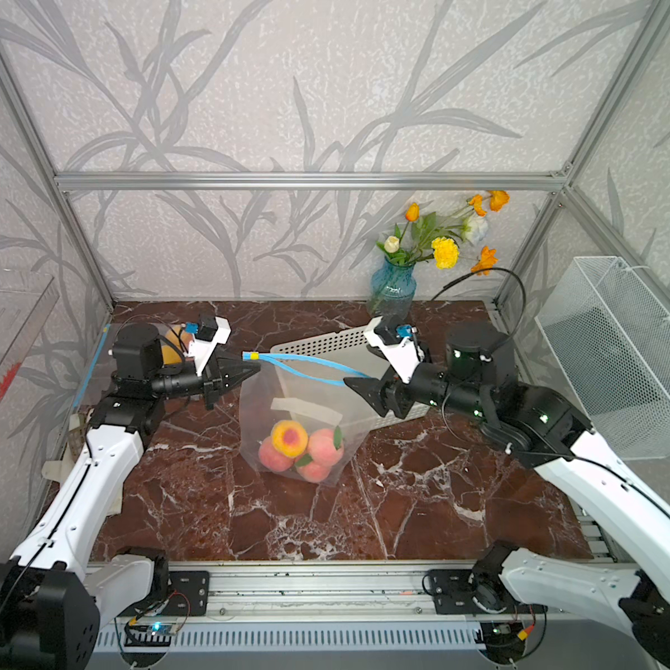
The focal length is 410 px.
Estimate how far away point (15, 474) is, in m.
0.860
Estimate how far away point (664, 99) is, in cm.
74.3
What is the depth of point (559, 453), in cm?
42.7
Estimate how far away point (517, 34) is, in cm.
76.7
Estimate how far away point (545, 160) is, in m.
0.948
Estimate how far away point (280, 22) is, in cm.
75.0
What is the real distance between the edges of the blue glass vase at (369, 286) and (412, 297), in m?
0.120
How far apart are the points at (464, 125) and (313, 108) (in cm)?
33.1
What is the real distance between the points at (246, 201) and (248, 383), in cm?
52.7
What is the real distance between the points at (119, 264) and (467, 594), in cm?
113.2
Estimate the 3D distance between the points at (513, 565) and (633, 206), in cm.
71.7
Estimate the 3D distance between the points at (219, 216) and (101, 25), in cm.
43.8
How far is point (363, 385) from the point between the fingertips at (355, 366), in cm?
7.3
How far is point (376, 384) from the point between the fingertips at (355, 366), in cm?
9.0
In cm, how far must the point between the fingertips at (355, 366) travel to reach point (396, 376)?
10.1
